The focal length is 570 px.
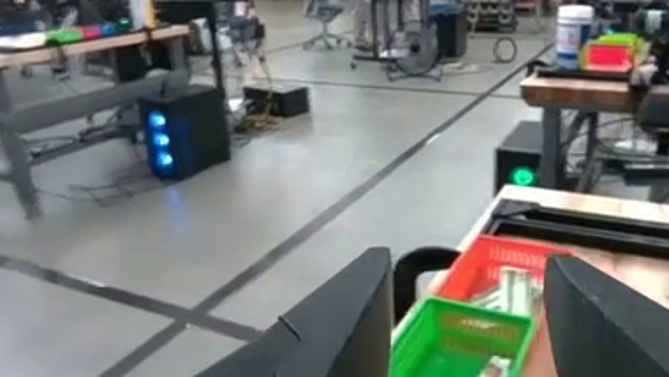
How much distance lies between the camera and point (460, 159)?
350.0cm

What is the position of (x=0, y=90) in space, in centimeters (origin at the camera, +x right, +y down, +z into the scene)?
(-161.4, -48.1, 308.0)

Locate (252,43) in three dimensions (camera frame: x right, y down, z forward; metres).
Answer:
(-0.784, -1.440, 5.845)

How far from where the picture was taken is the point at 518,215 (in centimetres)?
79.9

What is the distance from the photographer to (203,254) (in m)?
2.692

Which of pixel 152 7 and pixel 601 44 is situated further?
pixel 152 7

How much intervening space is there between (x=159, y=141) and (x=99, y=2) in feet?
3.345

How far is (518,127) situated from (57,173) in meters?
2.864

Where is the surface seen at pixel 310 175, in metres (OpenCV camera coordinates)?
(-0.128, -0.079, 3.483)

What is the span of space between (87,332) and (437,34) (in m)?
4.650

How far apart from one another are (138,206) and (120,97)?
694 mm

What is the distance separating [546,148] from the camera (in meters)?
1.762

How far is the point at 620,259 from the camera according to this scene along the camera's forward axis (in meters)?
0.696

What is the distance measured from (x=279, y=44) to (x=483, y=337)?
629.2 centimetres

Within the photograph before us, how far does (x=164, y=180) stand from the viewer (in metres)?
3.602

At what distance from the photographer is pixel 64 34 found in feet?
10.862

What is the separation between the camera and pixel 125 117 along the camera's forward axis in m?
3.900

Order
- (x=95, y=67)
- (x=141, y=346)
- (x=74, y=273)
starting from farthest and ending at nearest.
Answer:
(x=95, y=67) > (x=74, y=273) > (x=141, y=346)

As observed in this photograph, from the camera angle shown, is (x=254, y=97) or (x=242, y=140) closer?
(x=242, y=140)

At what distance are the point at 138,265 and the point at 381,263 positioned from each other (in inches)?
107.29

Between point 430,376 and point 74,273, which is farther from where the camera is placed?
point 74,273

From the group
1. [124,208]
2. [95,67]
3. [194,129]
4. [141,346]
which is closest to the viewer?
[141,346]

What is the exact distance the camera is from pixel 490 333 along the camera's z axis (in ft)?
1.748
